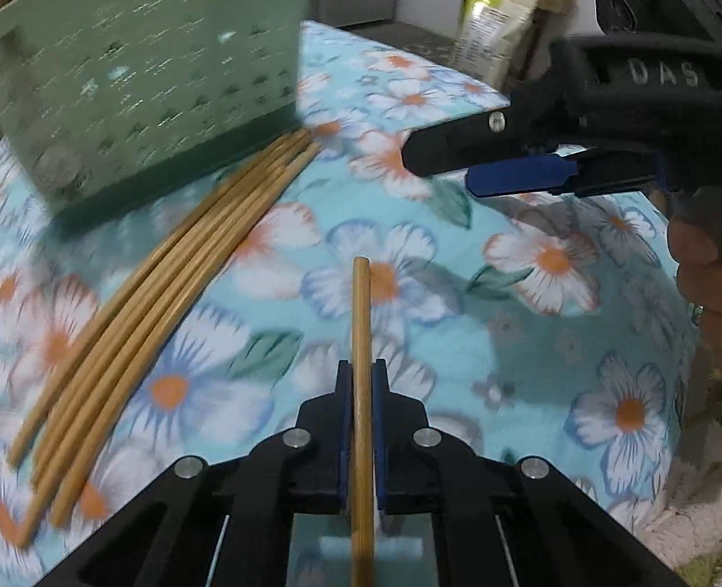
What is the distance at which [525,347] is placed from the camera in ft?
0.44

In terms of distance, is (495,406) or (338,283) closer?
(495,406)

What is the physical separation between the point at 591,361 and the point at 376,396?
106mm

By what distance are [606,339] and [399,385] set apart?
106mm

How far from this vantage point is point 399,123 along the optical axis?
21.1 cm

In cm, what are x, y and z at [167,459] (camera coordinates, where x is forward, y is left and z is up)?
(10.0, 6.9, -5.9)

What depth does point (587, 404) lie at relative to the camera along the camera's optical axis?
0.12 m

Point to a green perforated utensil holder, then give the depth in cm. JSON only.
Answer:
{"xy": [133, 94], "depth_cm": 11.9}

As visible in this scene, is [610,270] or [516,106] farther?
[610,270]

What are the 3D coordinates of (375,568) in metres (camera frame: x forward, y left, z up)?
(0.089, -0.005, -0.092)

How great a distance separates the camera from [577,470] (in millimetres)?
106

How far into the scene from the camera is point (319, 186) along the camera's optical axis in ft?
0.58

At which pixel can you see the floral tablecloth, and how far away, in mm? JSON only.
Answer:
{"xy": [530, 265], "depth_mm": 158}

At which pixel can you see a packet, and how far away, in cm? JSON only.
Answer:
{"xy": [491, 21], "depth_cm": 101.5}

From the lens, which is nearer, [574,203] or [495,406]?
[495,406]

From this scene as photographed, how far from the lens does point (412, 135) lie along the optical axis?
0.11 m

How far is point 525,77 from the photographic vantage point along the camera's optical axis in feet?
4.69

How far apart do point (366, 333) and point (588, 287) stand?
12.0cm

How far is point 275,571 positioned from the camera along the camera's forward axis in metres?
0.04

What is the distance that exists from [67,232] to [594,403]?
283mm

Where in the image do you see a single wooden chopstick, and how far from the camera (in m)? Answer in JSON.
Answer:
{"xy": [361, 322], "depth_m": 0.131}
